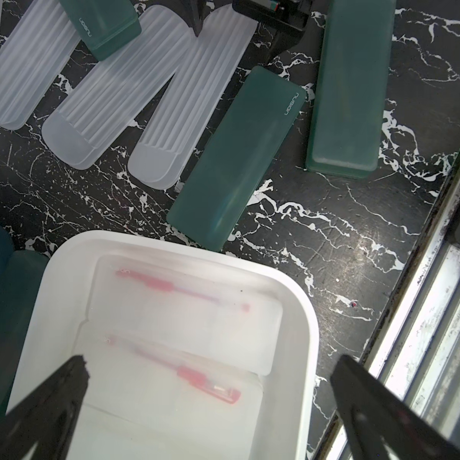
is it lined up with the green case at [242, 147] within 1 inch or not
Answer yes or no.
no
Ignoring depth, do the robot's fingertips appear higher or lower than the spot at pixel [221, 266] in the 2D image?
lower
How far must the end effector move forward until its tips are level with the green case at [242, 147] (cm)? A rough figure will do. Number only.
22
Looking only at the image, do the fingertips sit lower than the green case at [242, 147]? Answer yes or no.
yes
